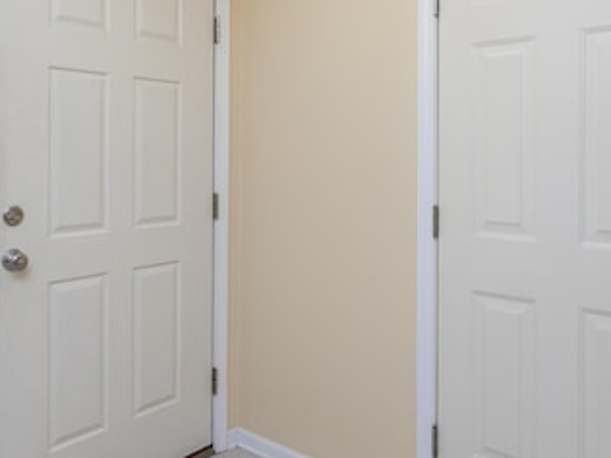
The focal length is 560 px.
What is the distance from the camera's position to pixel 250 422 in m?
2.50

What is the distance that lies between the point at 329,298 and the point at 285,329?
272mm

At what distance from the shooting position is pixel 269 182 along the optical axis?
2.35m

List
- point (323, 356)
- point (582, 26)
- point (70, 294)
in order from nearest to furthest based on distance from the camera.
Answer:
1. point (582, 26)
2. point (70, 294)
3. point (323, 356)

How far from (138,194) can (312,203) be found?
0.67 m

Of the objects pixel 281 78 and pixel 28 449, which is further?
pixel 281 78

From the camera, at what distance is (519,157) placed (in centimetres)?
174

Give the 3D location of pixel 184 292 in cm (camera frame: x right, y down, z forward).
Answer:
(-50, 25, 229)

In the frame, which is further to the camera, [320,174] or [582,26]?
[320,174]

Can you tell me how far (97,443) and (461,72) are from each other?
5.88ft

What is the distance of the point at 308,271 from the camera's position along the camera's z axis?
2.26 m

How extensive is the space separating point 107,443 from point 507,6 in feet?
6.59

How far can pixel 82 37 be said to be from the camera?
5.98 ft

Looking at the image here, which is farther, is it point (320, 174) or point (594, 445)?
point (320, 174)

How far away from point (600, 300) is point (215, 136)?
151 cm

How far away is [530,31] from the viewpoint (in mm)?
1669

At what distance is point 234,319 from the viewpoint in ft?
8.19

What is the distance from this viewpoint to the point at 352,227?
2.12 meters

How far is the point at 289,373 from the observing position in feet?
7.75

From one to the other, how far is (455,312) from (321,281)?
0.53 m

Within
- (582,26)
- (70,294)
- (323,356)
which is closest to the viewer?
(582,26)

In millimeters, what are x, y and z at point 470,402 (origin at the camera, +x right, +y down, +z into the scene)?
(527, 552, 1908)

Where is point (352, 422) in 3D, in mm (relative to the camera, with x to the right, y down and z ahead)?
(170, 711, 2187)
